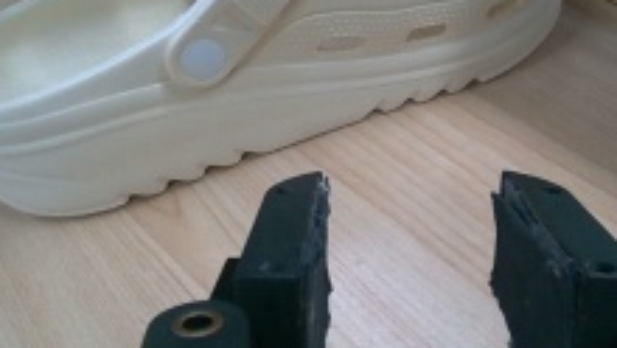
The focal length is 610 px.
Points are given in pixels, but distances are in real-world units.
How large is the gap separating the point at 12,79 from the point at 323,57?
12.4cm

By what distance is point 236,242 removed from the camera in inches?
8.93

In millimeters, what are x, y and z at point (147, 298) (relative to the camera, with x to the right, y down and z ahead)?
(-55, 43, 216)

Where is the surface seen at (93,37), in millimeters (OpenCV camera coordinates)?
(-89, -57, 264)

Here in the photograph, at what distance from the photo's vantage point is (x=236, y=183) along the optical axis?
247 mm

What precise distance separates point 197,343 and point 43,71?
220 millimetres

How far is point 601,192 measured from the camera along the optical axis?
0.217 m

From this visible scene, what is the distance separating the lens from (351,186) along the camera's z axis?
23.7 cm

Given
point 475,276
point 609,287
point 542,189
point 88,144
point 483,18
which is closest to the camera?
point 609,287

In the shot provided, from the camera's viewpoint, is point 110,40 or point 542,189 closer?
point 542,189

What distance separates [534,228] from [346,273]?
0.426 ft

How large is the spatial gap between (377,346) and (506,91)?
13.3cm

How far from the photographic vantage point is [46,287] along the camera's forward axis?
226 mm

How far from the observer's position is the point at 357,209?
22.9 centimetres

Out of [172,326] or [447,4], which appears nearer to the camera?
[172,326]

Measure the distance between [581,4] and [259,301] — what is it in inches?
11.19

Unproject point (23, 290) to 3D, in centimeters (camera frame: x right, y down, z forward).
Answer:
(-10.2, 4.2, 22.7)

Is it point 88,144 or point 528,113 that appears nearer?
point 88,144

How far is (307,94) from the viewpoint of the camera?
24.1cm

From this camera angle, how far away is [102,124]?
220 millimetres

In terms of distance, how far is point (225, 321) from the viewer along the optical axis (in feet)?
0.234

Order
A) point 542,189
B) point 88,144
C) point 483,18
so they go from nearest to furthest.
point 542,189 < point 88,144 < point 483,18
